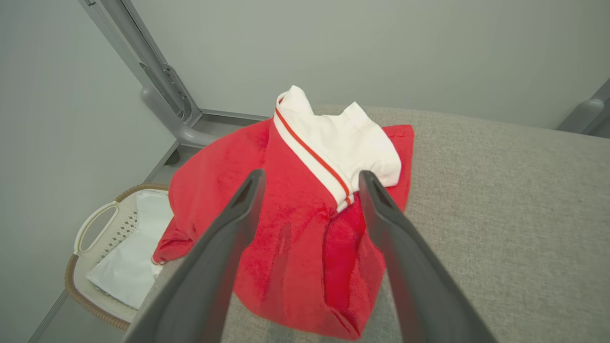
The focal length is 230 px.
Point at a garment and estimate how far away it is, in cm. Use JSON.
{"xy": [310, 273], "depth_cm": 11.8}
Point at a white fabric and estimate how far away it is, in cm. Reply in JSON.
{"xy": [344, 137], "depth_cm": 19.1}
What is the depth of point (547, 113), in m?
0.43
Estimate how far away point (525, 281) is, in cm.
13.3
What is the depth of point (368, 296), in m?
0.14
